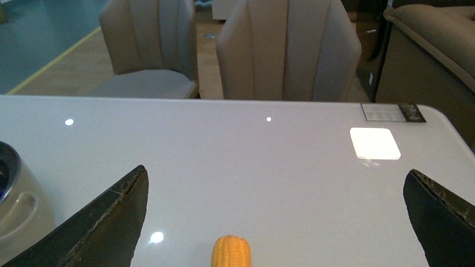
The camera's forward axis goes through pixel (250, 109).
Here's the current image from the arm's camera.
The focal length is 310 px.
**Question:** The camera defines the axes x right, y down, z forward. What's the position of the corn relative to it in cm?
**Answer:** [-2.2, 17.9, 35.2]

